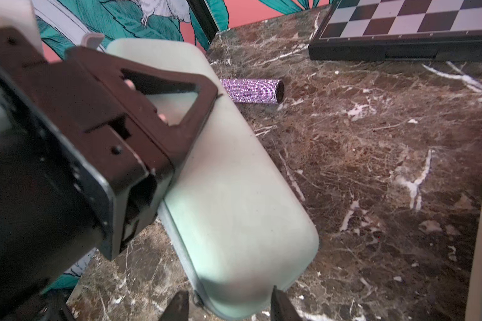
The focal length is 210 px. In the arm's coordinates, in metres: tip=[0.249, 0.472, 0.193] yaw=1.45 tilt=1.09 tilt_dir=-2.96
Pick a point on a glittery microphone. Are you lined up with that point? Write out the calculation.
Glittery microphone: at (246, 90)
Spot straight below the gripper: (252, 301)
Offset right in the image ~ -0.048 m
Offset up in the image ~ 0.320 m
Image right, in the arm's axes = (cos(yaw), sin(yaw)) = (cos(1.45), sin(1.45)) = (0.121, 0.993)
Image up, in the arm's axes = (-sin(yaw), cos(yaw)) = (-0.993, 0.121)
Move = offset right * image right + offset up * image up = -0.048 * (0.121, 0.993) + 0.320 * (-0.993, 0.121) = (-0.324, -0.009) m
New position = tip + move = (0.249, 0.472) + (-0.324, -0.009) = (-0.075, 0.463) m
Length of the move = sqrt((-0.324)**2 + (-0.009)**2) = 0.324 m
Lined up (within 0.02 m)? 0.324 >= 0.02, so no
